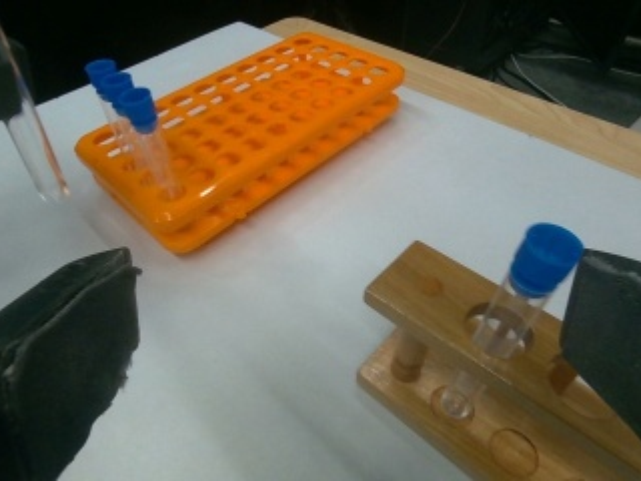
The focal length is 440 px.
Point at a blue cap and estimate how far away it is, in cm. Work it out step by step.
Pixel: (547, 255)
Endpoints: (525, 296), (562, 229)
Size in the image = sqrt((562 - 525)**2 + (296 - 229)**2) = 77 px
True size ~ 2.2 cm
Distance = focal length * true size / size in the image = 440 * 2.2 / 77 = 12.6 cm
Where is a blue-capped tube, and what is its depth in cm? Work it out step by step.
Pixel: (149, 149)
Endpoints: (130, 89), (164, 196)
Size in the image = sqrt((164 - 130)**2 + (196 - 89)**2) = 112 px
True size ~ 6.5 cm
Distance = focal length * true size / size in the image = 440 * 6.5 / 112 = 25.5 cm
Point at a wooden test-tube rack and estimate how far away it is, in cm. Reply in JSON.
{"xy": [533, 435], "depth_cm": 19.1}
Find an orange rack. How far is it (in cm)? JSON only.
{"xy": [265, 119], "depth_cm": 32.5}
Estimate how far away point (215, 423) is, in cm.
21.9
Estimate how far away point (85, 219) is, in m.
0.33
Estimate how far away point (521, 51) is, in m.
1.78
